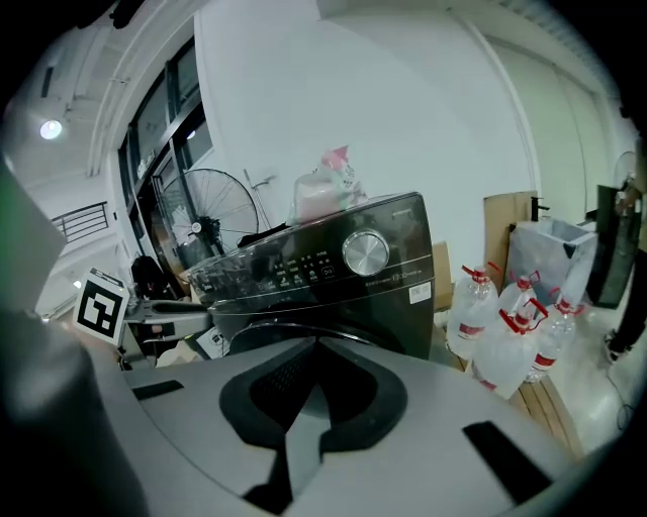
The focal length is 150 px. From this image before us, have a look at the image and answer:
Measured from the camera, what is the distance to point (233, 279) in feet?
0.994

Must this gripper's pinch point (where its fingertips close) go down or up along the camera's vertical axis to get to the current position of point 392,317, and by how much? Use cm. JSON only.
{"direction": "down", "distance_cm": 5.0}

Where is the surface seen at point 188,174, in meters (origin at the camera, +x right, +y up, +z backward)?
(-1.599, 1.074, -1.356)

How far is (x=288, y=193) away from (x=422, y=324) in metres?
0.989

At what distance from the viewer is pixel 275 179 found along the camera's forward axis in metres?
0.924

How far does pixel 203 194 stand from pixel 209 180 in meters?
0.249

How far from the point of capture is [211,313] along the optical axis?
0.402 m

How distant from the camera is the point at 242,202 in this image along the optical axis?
3.350ft

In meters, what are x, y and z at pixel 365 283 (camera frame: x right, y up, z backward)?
(0.074, -0.034, -0.241)

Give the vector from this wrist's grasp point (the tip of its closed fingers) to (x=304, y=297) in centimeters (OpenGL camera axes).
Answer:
(-2.1, -1.1, -16.8)

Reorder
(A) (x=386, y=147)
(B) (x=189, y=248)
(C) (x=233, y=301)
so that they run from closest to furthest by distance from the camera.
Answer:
(C) (x=233, y=301)
(A) (x=386, y=147)
(B) (x=189, y=248)

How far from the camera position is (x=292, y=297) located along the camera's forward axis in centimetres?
28.0

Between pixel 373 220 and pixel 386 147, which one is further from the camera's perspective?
pixel 386 147

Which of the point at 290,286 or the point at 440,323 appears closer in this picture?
the point at 290,286

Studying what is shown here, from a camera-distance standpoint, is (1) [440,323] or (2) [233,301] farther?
(1) [440,323]

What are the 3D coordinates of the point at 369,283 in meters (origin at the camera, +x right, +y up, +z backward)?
(0.080, -0.034, -0.240)

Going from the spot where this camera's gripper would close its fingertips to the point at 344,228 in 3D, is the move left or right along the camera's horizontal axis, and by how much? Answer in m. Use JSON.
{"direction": "right", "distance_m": 0.042}

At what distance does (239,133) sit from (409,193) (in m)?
1.267

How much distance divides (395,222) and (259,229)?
3.331 feet

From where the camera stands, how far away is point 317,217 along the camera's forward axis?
255mm

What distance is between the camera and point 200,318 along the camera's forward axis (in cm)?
18.2

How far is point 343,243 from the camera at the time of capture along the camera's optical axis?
0.735 feet

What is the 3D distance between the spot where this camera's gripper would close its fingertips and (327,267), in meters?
0.144

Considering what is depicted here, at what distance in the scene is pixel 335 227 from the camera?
219 millimetres

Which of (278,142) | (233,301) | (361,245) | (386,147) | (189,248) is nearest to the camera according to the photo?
(361,245)

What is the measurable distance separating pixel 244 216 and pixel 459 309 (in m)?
1.508

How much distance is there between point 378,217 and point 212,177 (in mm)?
1669
